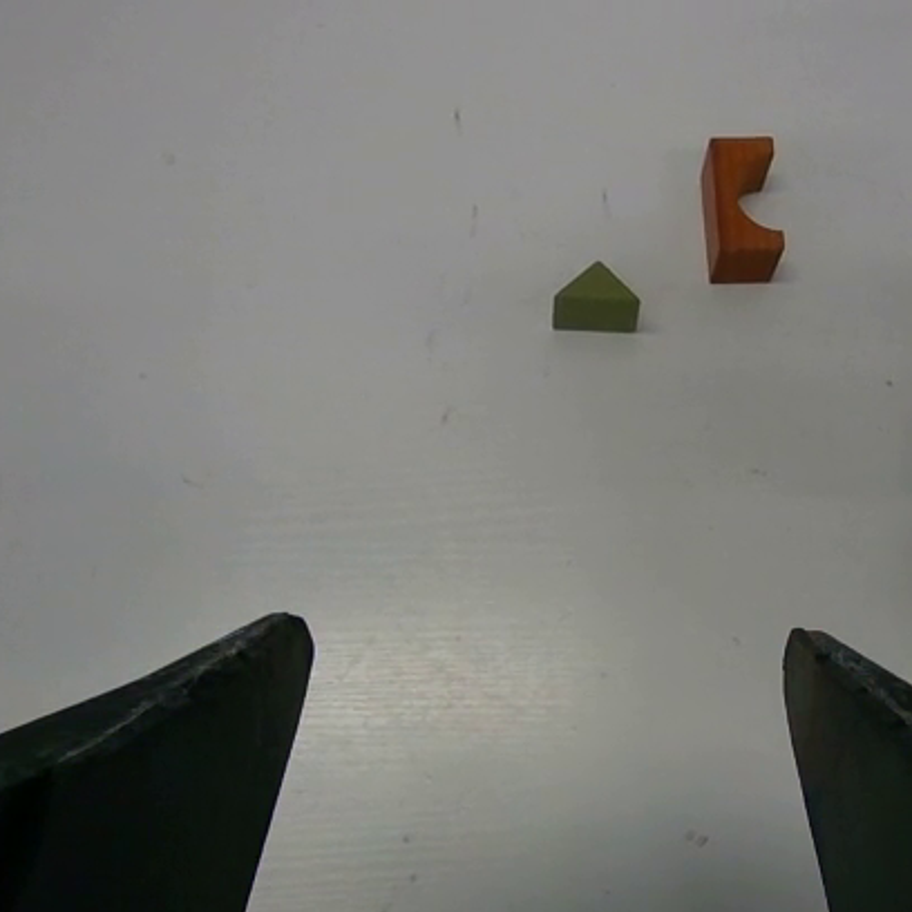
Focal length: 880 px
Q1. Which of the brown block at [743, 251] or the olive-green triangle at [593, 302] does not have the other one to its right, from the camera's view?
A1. the brown block

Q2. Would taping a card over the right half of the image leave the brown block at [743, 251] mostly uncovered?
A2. no

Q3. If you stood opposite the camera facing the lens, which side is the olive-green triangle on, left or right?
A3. left

